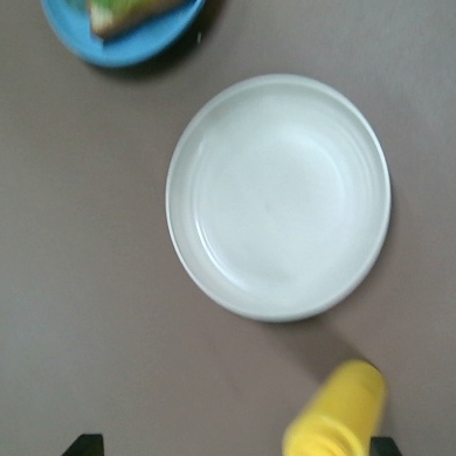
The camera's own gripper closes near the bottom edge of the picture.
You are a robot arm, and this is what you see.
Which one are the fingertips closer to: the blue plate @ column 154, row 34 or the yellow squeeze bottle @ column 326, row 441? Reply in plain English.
Of the blue plate @ column 154, row 34 and the yellow squeeze bottle @ column 326, row 441, the fingers are closer to the yellow squeeze bottle.
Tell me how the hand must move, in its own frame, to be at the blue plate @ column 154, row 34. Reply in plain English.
In the gripper frame, the offset from the fingertips to the blue plate @ column 154, row 34 is 3.7 inches left, 10.1 inches up and 11.2 inches forward.
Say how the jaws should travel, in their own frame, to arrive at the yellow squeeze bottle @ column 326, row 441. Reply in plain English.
In the end effector's own frame, reaching the yellow squeeze bottle @ column 326, row 441 takes a move of 1.8 inches right, 1.9 inches down and 4.0 inches forward.
